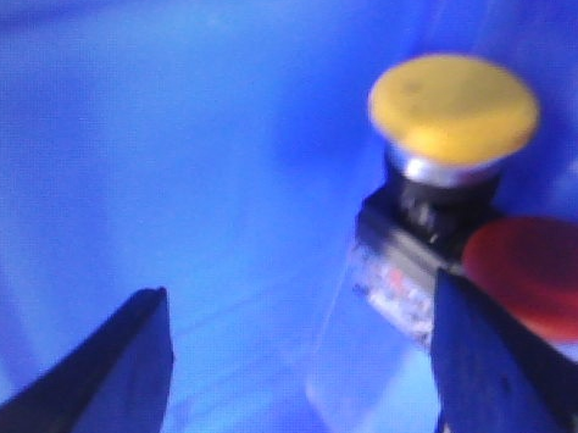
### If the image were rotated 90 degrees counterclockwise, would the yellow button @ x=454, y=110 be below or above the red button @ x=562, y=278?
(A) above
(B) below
(B)

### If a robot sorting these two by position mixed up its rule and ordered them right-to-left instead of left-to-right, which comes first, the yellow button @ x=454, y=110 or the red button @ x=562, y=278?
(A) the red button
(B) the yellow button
(A)

